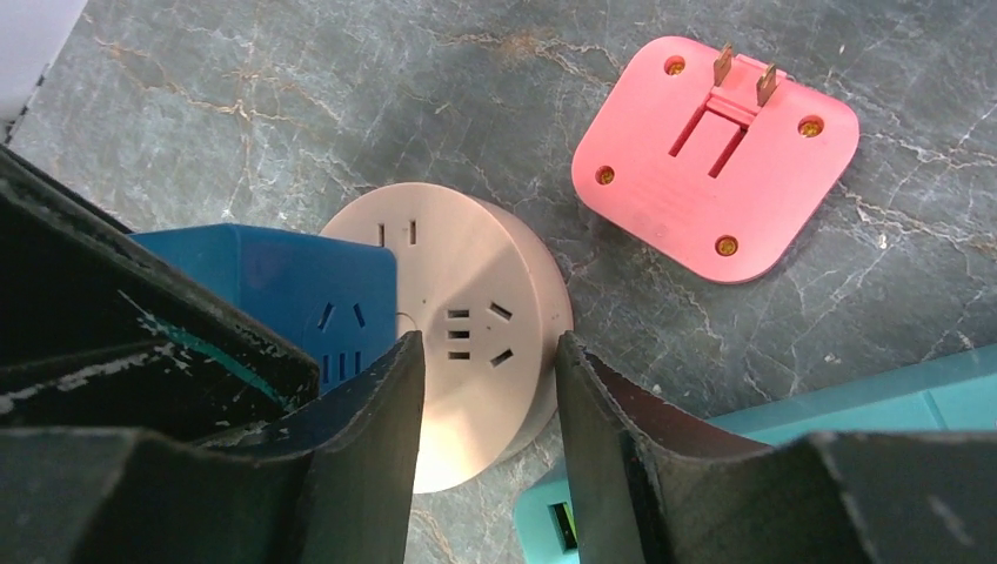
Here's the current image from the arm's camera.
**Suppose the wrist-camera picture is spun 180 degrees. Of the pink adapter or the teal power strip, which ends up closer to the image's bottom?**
The pink adapter.

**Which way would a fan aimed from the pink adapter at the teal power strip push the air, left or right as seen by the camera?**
Right.

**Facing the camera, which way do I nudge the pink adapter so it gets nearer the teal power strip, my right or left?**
Left.

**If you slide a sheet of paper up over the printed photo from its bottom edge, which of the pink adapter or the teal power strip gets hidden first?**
The teal power strip.

